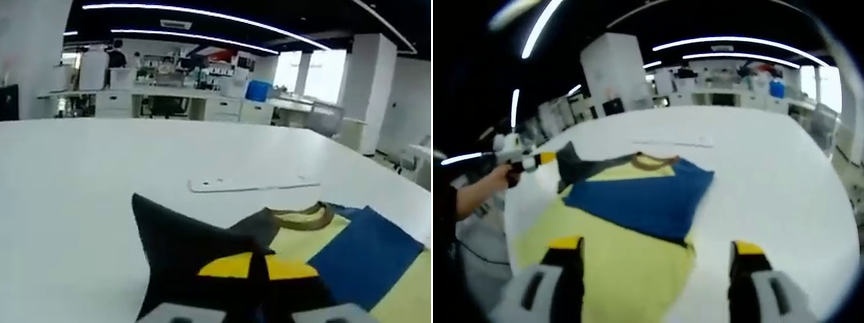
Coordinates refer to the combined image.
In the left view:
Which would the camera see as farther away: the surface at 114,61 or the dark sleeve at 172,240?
the surface at 114,61
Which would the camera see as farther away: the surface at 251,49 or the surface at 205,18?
the surface at 251,49
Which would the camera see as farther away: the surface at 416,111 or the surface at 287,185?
the surface at 416,111
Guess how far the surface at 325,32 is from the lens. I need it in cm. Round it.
432cm
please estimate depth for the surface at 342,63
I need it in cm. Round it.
477cm
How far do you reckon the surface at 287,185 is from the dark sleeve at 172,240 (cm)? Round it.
35cm
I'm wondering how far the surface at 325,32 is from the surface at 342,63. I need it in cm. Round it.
102cm
